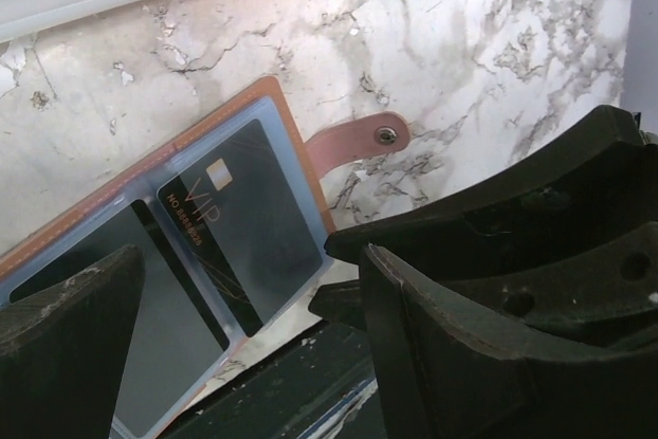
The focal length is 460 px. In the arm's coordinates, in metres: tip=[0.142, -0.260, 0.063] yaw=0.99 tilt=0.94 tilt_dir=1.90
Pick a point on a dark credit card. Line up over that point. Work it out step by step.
Dark credit card: at (229, 200)
Where the gripper would land: (187, 231)
Gap right in the image ≈ 0.019 m
Gap up in the image ≈ 0.010 m
Image right, in the arm's axes = (cos(yaw), sin(yaw)) = (cos(0.99), sin(0.99)) = (0.549, 0.836)
Image up, in the arm's axes = (-sin(yaw), cos(yaw)) = (-0.836, 0.549)
Move = gap right × image right + gap up × image up = 0.019 × (0.549, 0.836) + 0.010 × (-0.836, 0.549) = (0.002, 0.021) m
New position = tip + move = (0.142, -0.260) + (0.002, 0.021) = (0.144, -0.239) m
Distance to move = √(0.002² + 0.021²) = 0.021 m
Already lined up (within 0.02 m)? 0.021 ≥ 0.02, so no
